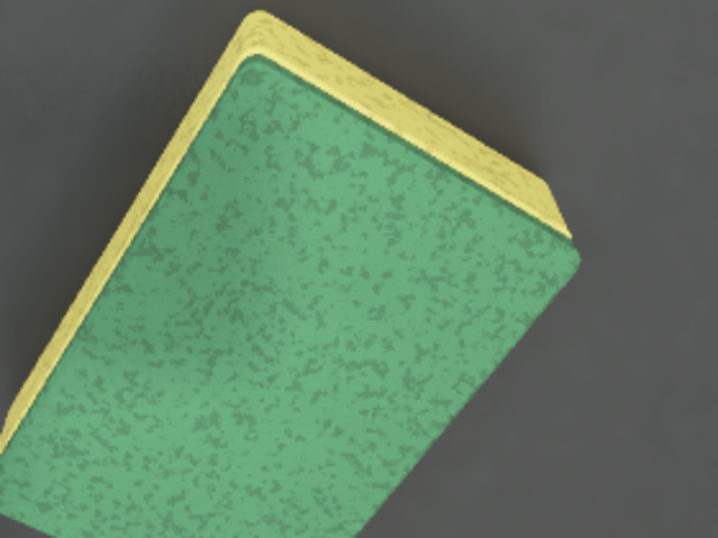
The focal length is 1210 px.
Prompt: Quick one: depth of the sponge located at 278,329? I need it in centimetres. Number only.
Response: 19.1

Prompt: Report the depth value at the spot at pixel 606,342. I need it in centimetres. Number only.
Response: 22.9

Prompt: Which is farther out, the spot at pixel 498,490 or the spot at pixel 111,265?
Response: spot at pixel 498,490

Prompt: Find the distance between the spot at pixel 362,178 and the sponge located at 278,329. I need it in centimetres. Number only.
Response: 2.9

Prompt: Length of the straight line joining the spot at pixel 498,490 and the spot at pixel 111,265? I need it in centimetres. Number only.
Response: 9.6

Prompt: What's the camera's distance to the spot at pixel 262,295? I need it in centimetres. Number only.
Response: 18.8

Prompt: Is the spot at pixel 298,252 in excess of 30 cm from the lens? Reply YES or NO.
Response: NO

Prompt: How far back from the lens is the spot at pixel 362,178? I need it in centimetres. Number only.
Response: 18.0

